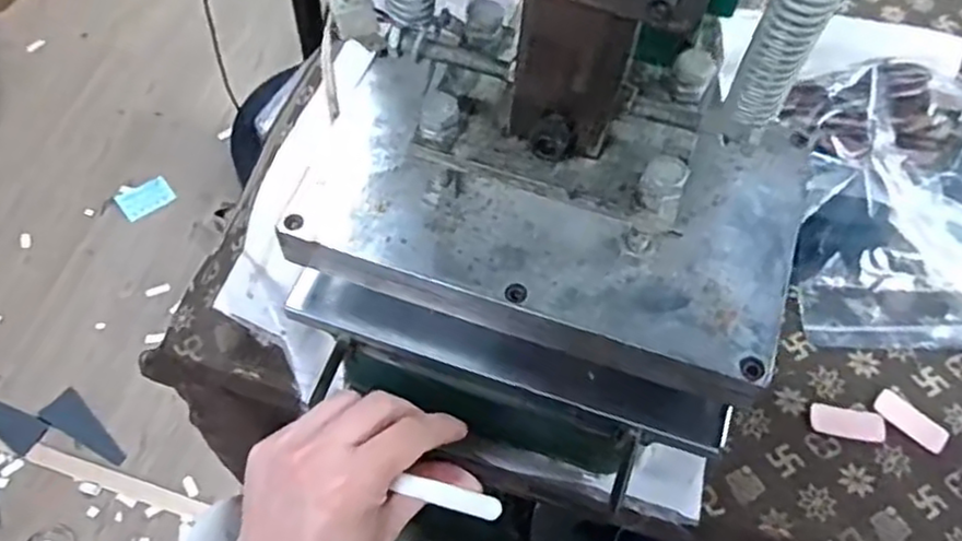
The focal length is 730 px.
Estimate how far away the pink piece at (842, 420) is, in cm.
51.7
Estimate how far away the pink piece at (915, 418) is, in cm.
52.0
